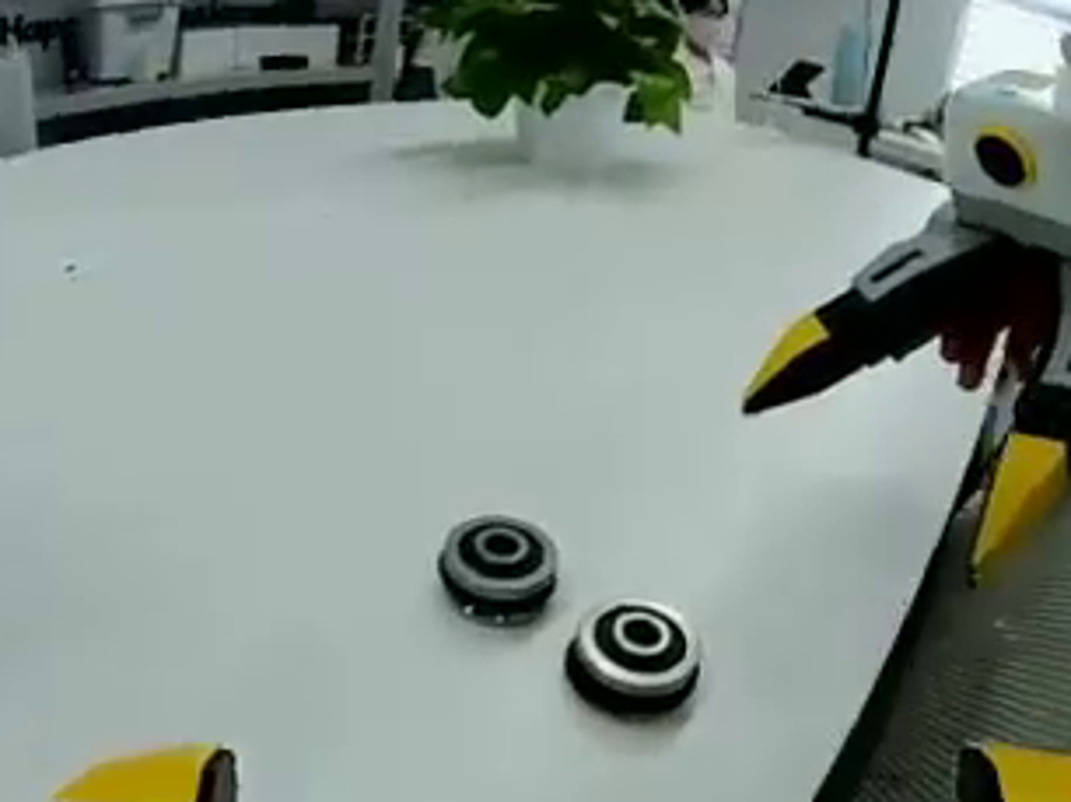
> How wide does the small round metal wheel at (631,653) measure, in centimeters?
Approximately 4.4 cm
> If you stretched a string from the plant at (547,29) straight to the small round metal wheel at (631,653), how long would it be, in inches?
Approximately 31.8 in
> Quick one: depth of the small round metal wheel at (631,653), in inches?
Approximately 9.0 in
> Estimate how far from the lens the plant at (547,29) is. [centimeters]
Approximately 81.3 cm
